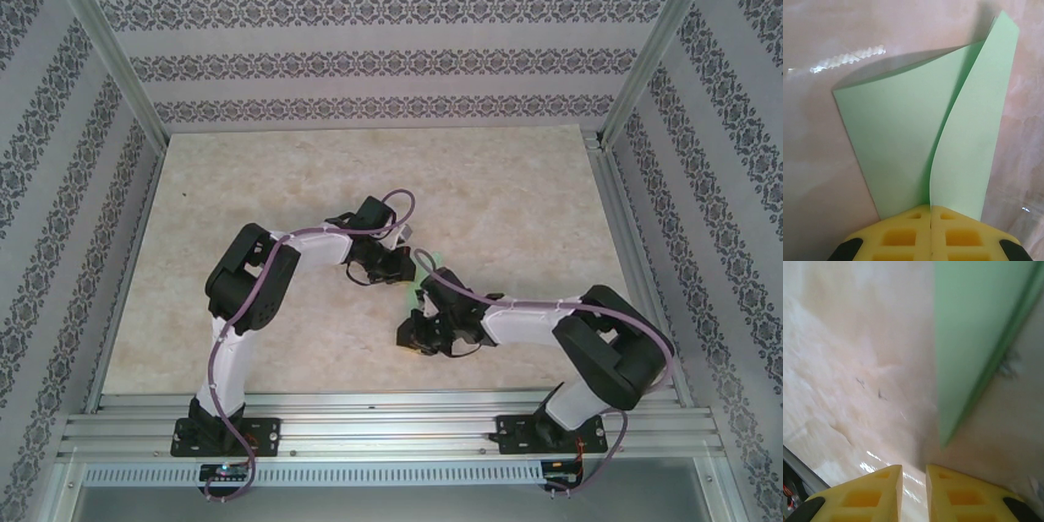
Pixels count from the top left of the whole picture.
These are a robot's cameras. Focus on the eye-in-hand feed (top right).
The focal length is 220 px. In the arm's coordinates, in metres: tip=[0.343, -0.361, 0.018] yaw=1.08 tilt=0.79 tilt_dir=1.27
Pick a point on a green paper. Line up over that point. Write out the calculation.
Green paper: pixel (904, 144)
Going straight down, the gripper lands at: (928, 214)
Error right in the image: about -0.011 m
Error up in the image: about 0.035 m
Image right, in the arm's axes = (cos(yaw), sin(yaw)) = (cos(1.08), sin(1.08)) = (0.471, 0.882)
Image up, in the arm's axes = (-sin(yaw), cos(yaw)) = (-0.882, 0.471)
Move = error right * image right + error up * image up = -0.011 * (0.471, 0.882) + 0.035 * (-0.882, 0.471) = (-0.036, 0.007) m
Target = tip + move = (0.343, -0.361) + (-0.036, 0.007) = (0.307, -0.354) m
Distance to move = sqrt((-0.036)^2 + 0.007^2) = 0.037 m
Lined up before the move (within 0.02 m)? 0.037 >= 0.02, so no
